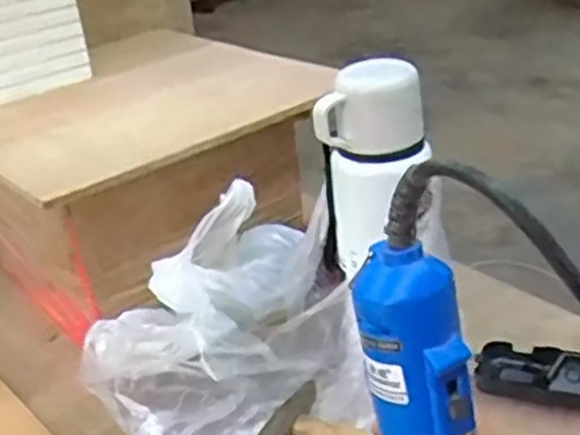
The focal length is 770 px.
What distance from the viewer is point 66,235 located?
1.976 feet

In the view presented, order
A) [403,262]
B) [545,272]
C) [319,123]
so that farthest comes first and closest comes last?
[545,272]
[319,123]
[403,262]

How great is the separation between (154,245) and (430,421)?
0.39 meters

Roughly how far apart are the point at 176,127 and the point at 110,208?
8.7 cm

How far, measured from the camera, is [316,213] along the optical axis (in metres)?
0.61

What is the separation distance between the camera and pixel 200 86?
0.70 metres

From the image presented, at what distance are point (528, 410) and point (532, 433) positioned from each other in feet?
0.06

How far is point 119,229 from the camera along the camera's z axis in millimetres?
624

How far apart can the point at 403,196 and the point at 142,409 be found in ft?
1.13

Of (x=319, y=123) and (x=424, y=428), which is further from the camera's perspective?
(x=319, y=123)

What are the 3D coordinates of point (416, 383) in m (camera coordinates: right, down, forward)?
(0.048, 0.063, 0.288)

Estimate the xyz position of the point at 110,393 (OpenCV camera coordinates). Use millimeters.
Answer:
(-131, 129, 555)

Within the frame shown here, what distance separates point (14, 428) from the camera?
0.60 meters

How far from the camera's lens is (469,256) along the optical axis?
1.98m

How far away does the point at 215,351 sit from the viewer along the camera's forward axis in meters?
0.55

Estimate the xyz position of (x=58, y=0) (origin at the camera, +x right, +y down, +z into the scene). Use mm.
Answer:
(-215, -201, 724)

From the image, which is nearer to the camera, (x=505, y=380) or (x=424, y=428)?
(x=424, y=428)

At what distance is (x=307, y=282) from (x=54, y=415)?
0.24 meters

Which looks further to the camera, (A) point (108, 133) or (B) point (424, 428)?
(A) point (108, 133)

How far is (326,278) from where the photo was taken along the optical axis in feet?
2.08

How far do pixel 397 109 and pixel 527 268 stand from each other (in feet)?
4.96

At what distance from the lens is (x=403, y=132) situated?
52.8 cm

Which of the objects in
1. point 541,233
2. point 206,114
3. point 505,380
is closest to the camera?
point 541,233
